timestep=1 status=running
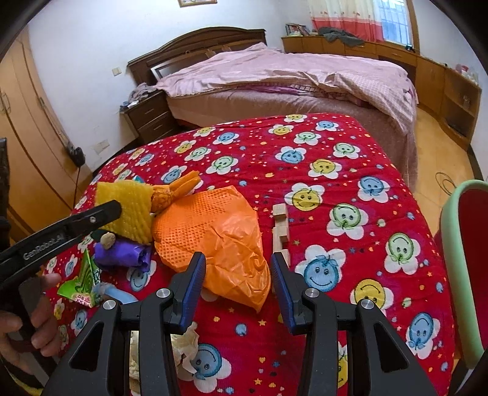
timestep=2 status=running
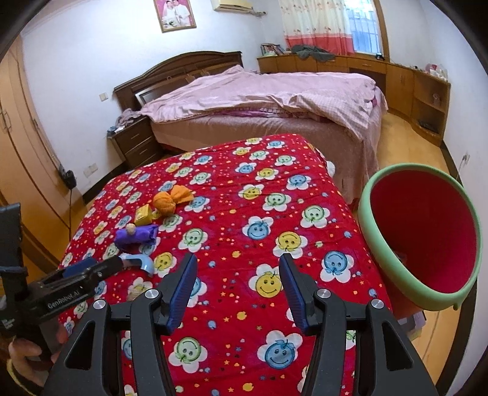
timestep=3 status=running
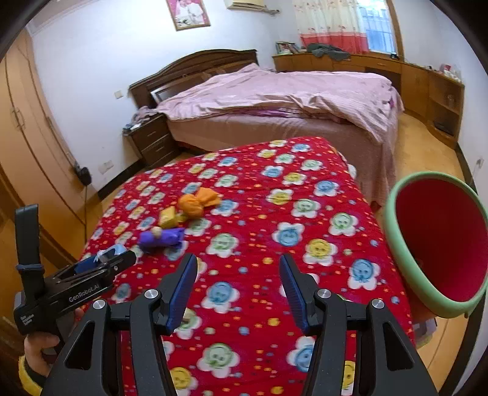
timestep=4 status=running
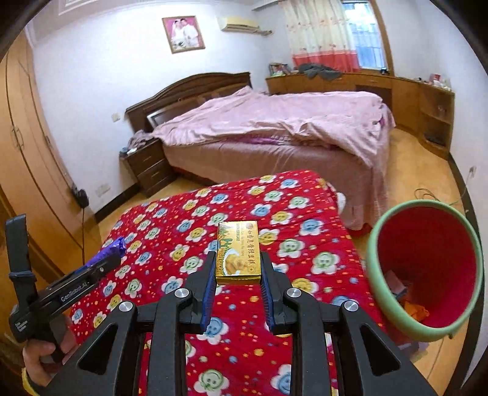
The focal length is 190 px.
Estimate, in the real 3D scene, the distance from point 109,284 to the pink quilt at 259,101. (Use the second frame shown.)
968mm.
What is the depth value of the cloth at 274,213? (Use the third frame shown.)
261mm.
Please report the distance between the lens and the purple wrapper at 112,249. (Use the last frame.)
194mm.
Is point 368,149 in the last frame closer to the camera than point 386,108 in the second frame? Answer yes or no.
Yes.
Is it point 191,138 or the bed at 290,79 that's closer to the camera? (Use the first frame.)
Point 191,138.
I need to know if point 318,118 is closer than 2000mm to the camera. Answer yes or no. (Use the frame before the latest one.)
Yes.
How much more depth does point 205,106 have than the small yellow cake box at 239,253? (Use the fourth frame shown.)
1935mm.
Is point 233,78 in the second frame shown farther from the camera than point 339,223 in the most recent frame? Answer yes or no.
Yes.
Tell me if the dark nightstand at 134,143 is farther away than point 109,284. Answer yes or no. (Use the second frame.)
Yes.
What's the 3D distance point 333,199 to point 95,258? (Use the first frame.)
246mm.
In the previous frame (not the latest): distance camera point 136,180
481mm.
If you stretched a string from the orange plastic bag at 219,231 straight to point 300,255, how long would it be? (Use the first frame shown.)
64mm.
